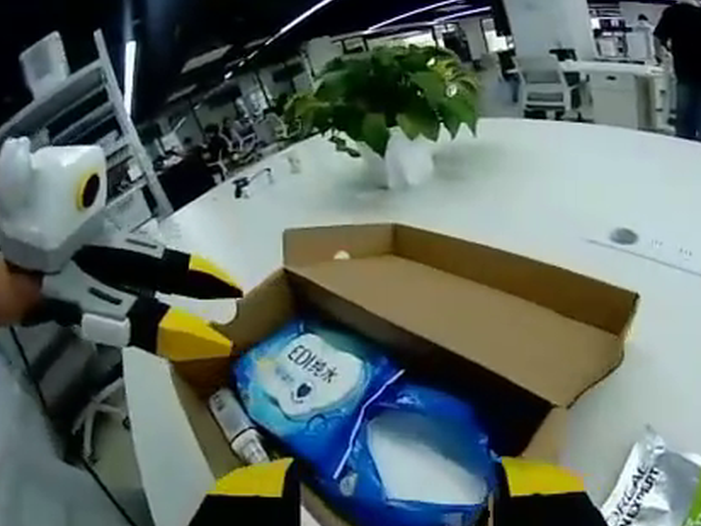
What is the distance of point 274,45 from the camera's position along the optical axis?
5.84 m

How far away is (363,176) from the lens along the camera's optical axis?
874mm

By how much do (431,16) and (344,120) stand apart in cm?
623.6

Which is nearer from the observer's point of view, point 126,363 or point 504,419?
point 504,419

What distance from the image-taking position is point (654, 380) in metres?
0.20

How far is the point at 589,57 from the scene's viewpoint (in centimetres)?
373.8

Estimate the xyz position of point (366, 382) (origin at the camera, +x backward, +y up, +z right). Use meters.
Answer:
(-0.253, -0.087, 0.011)

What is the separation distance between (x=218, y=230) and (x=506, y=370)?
897mm

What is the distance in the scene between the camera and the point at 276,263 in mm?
613

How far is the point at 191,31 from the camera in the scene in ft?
13.83

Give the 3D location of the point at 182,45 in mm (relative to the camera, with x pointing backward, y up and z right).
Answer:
(-4485, 3512, -2737)

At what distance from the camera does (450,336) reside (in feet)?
0.71

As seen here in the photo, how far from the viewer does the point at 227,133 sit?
613.7 centimetres

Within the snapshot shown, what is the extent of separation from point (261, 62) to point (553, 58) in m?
5.32

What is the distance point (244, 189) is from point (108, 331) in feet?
3.44

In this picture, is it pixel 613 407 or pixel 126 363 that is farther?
pixel 126 363

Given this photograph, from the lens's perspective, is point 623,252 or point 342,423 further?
point 623,252

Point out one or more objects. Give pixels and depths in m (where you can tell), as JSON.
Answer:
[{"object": "green-and-black foil packet", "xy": [700, 509]}, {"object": "potted plant", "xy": [385, 101], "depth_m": 0.586}, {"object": "small tube", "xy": [237, 424], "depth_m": 0.280}, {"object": "open cardboard shoe box", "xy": [444, 297], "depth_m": 0.298}]
